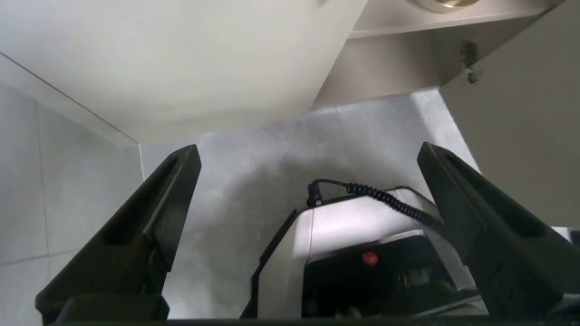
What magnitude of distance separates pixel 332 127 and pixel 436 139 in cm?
33.2

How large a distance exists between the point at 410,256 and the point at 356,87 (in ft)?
1.435

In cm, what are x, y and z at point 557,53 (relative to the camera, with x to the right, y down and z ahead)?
(47.4, -20.0, 51.4)

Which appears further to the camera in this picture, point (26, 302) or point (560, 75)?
point (560, 75)

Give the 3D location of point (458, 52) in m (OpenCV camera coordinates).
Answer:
(0.421, -0.286, 0.727)

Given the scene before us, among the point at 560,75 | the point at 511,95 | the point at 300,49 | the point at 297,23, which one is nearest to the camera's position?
the point at 297,23

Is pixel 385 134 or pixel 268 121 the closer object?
pixel 268 121

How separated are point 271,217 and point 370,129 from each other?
1.282ft

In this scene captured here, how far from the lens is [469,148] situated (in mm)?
784

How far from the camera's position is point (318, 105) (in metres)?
0.752

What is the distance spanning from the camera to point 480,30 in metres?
0.651

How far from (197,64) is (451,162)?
0.323 meters

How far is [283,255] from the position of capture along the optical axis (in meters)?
0.548

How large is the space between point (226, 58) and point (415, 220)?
46.2 centimetres

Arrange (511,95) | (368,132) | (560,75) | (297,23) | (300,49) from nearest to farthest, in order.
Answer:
(297,23) < (300,49) < (560,75) < (511,95) < (368,132)

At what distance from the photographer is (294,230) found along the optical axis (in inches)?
21.80

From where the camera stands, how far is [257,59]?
39.7cm

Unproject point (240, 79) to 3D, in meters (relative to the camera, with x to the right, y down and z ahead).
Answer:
(-0.074, -0.134, 0.449)

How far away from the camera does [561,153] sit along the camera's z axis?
56.8 cm

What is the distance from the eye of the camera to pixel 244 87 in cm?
48.5

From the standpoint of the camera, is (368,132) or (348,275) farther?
(368,132)

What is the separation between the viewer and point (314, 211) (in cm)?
56.5

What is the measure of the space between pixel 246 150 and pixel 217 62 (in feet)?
1.457
